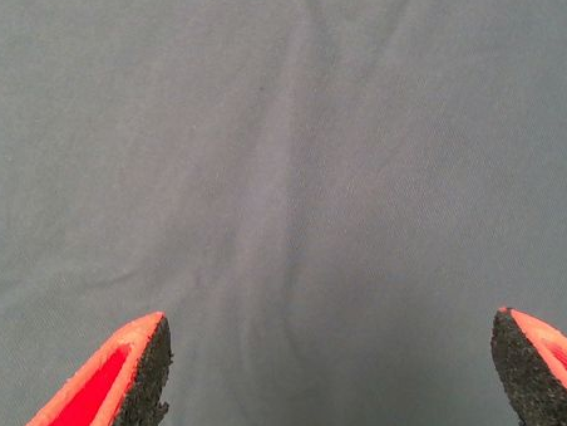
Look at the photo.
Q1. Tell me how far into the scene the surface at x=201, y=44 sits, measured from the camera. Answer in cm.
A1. The depth is 19.8 cm.

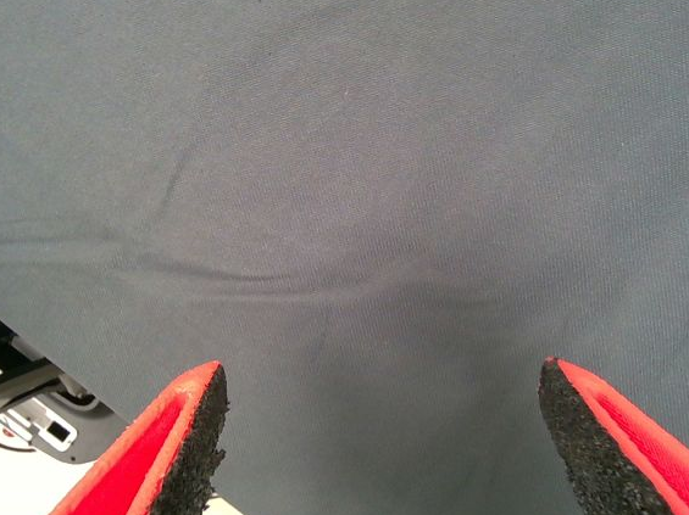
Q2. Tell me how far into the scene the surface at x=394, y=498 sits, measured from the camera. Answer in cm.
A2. The depth is 18.4 cm.

